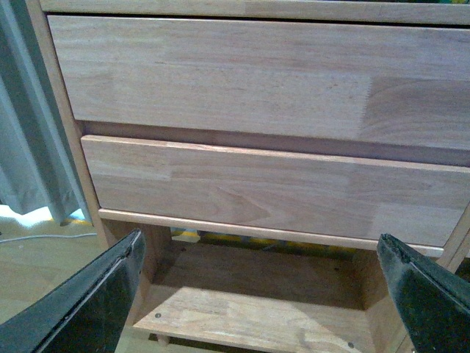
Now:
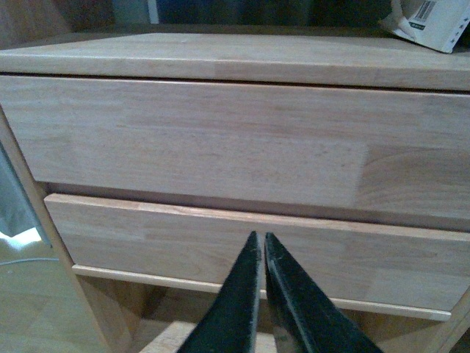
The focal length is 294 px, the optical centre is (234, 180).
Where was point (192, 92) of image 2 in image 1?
[224, 29]
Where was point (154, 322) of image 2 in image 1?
[164, 287]
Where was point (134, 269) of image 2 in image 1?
[157, 211]
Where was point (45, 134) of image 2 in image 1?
[90, 72]
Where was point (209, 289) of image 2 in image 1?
[224, 230]
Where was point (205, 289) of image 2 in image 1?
[220, 230]
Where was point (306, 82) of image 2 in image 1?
[321, 19]
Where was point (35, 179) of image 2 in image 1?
[75, 117]
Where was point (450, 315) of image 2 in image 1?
[443, 250]
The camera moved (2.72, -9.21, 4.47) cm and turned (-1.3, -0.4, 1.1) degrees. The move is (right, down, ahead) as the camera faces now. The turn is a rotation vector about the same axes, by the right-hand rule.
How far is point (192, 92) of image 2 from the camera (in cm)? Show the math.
In image 1: (224, 29)
Lens distortion: small
With the camera's turn undone = (224, 29) rotated by (1.3, 0.4, -1.1) degrees = (223, 21)
Disparity in y = 21 - 92 = -71 px
Pixels from centre = 21 - 180 = -159 px
Depth = (focal length * move down - pixels from centre * move ahead) / disparity = (294 * (-9.21) - (-159) * 4.47) / (-71) = (-2707.74 - (-710.73)) / (-71) = -1997.01 / (-71) = 28.1 cm
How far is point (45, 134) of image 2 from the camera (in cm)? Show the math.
In image 1: (90, 72)
Lens distortion: small
With the camera's turn undone = (90, 72) rotated by (1.3, 0.4, -1.1) degrees = (89, 68)
Disparity in y = 68 - 134 = -66 px
Pixels from centre = 68 - 180 = -112 px
Depth = (focal length * move down - pixels from centre * move ahead) / disparity = (294 * (-9.21) - (-112) * 4.47) / (-66) = (-2707.74 - (-500.64)) / (-66) = -2207.1 / (-66) = 33.4 cm
